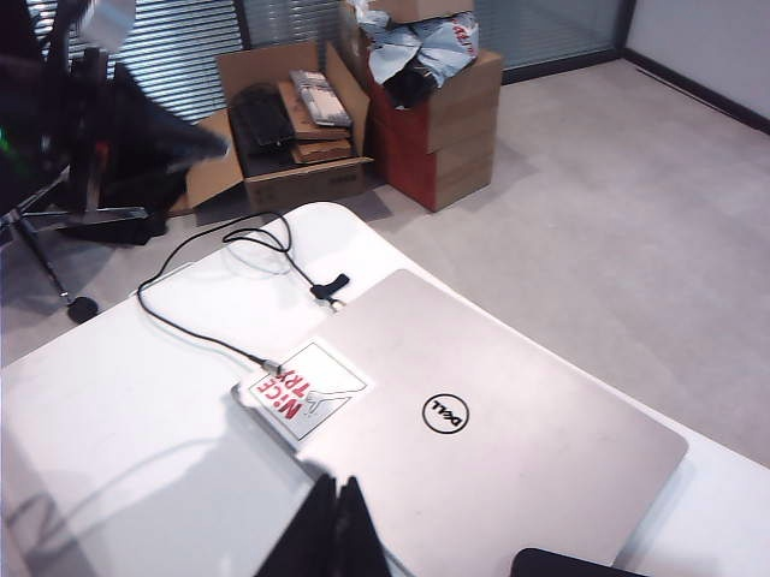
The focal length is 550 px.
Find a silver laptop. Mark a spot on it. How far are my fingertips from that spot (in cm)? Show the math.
Where the fingertips would meet: at (340, 499), depth ~ 9.6 cm
Silver laptop: at (485, 450), depth ~ 44.1 cm
Forward = object depth - fingertip depth = 44.1 - 9.6 = 34.5 cm
Right of the fingertips ~ 8.4 cm
Down from the fingertips ~ 9.5 cm
Total distance = sqrt(forward**2 + right**2 + down**2) = sqrt(34.5**2 + 8.4**2 + 9.5**2) = 36.8 cm
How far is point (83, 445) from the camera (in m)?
0.478
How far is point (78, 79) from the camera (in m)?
0.354
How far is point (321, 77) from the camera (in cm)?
216.4
